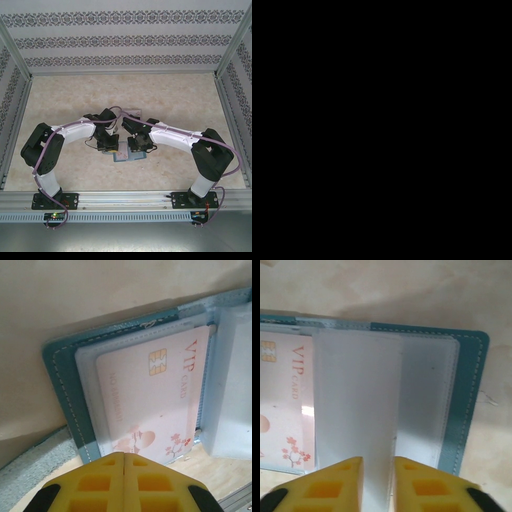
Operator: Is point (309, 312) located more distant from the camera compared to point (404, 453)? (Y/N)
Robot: N
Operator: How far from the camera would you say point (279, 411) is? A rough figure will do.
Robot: 12 cm
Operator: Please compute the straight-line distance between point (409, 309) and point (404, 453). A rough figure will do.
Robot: 9 cm
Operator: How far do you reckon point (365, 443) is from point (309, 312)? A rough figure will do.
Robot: 8 cm
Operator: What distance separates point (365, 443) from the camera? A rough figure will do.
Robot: 11 cm
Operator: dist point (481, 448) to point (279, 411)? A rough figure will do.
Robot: 13 cm
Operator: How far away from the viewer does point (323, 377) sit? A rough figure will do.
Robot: 11 cm
